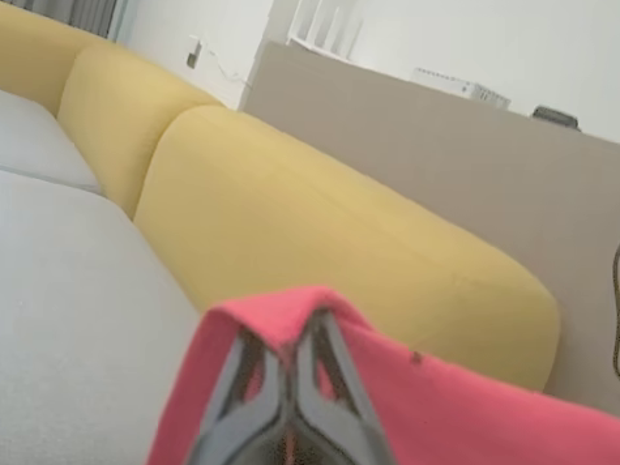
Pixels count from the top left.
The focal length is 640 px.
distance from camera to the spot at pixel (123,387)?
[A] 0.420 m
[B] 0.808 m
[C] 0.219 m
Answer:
[B] 0.808 m
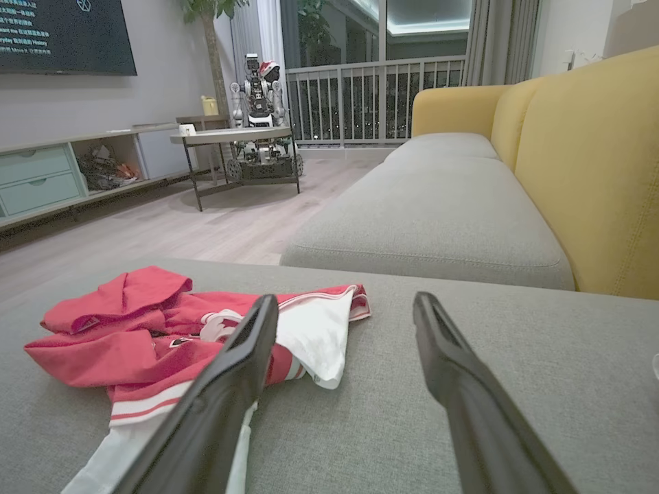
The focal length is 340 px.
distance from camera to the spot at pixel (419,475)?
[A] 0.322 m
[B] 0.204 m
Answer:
[B] 0.204 m
